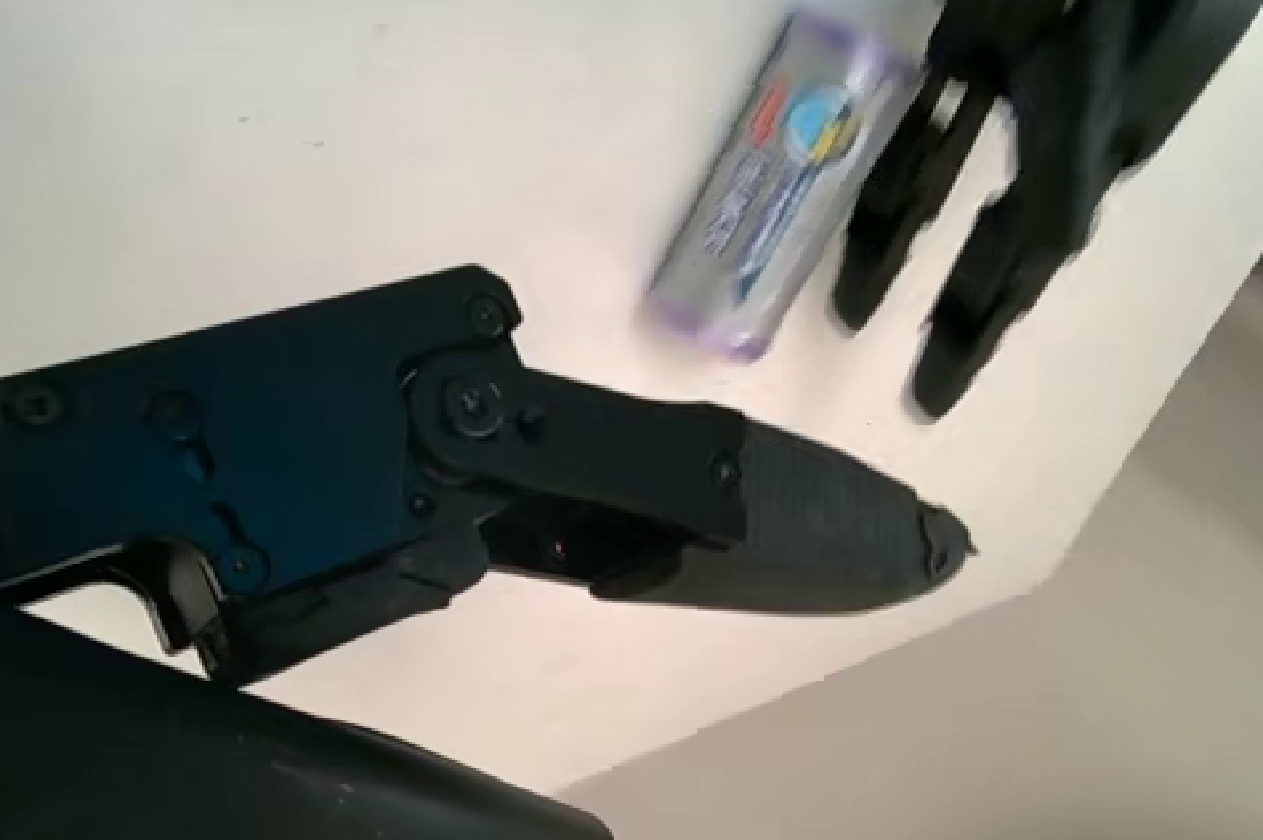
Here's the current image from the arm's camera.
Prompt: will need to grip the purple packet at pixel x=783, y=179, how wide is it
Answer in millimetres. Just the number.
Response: 48

